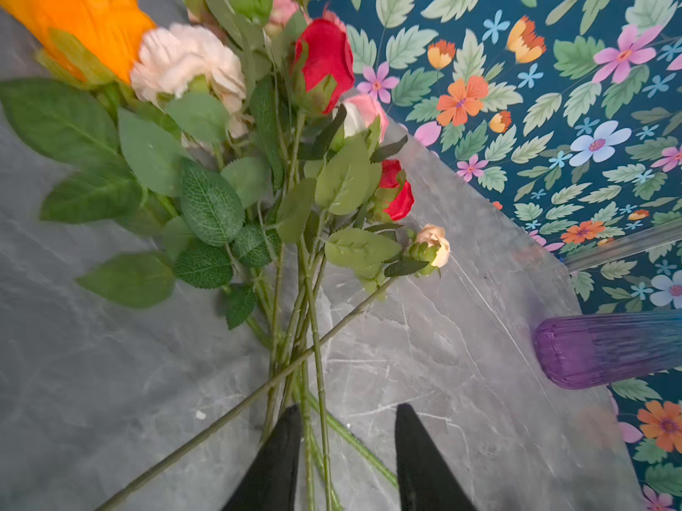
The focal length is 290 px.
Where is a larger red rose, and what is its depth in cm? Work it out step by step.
Location: (328, 61)
Opposite edges: (302, 75), (352, 53)
Apparent span = √((352 − 302)² + (75 − 53)²) = 55 px
Physical span ≈ 4.0 cm
Depth = focal length × physical span ÷ apparent span = 290 × 4.0 ÷ 55 = 21.1 cm
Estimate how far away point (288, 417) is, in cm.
8.6
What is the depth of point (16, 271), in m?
0.142
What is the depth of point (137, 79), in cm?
17.7
